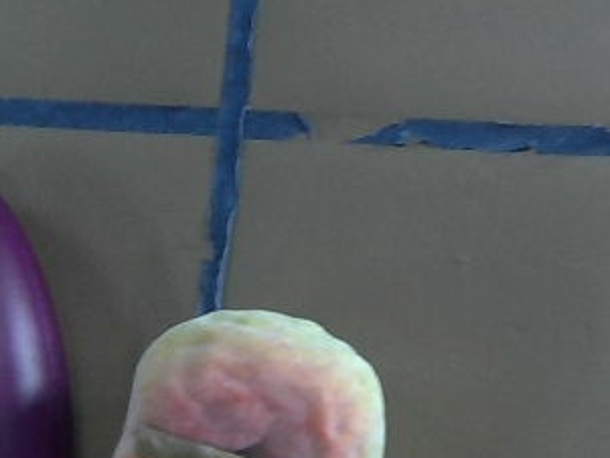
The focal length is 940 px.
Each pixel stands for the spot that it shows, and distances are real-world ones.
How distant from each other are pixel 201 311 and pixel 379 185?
7.2cm

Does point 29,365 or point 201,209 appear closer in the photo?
point 29,365

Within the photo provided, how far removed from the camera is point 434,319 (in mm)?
298

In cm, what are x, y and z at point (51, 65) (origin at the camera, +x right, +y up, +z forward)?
(-8.8, 5.7, 34.5)

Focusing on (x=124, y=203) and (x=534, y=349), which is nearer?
(x=534, y=349)

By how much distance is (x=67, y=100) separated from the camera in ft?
1.120

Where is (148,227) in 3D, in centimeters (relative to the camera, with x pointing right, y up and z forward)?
(-5.2, 0.0, 32.6)

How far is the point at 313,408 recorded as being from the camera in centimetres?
23.8

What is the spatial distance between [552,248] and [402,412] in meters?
0.071

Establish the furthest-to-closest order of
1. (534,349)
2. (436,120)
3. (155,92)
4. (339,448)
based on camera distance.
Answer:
(155,92) → (436,120) → (534,349) → (339,448)

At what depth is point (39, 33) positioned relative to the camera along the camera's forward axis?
34.9 cm

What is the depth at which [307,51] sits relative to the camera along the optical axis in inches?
12.80

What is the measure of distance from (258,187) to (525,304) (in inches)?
3.83

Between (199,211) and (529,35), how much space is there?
0.125 m

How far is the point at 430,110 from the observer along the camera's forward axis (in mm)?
312

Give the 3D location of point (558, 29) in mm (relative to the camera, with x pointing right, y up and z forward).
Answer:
(84, 66, 307)

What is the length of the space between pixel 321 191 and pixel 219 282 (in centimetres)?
4.5

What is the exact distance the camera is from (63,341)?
1.064ft

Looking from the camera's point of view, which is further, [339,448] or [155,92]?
[155,92]

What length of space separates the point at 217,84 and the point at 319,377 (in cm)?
12.9

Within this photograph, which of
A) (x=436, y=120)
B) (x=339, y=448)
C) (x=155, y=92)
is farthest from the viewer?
(x=155, y=92)

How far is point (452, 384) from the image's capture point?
0.293 m

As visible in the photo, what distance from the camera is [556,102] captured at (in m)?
0.303
